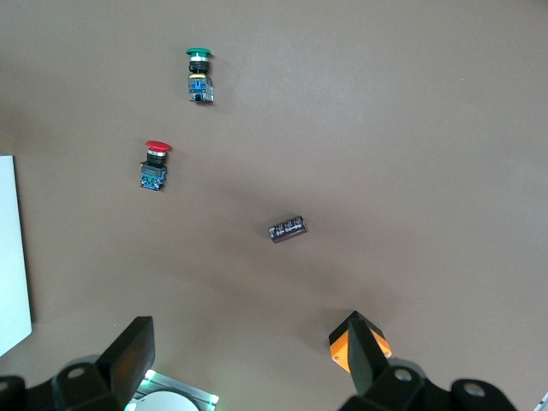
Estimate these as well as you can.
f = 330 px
### what depth is the point at (121,193) at
0.591 meters

### How long would a straight line from the point at (241,133) to the point at (47,160) be?
0.352 meters

### So how far is the point at (94,149) from the point at (216,122)?
0.222 meters

### Quick one: depth of the point at (216,122)?
0.553 meters

### Is the point at (47,160) nearer the camera than the point at (216,383) is? Write 1 for yes and 0 for no.
1

### Please tell me the depth of the point at (216,167) as seen from the camera.
0.571 meters

### The point at (94,149) closer than 1.1 meters to the lens? Write 1 for yes and 0 for no.
1

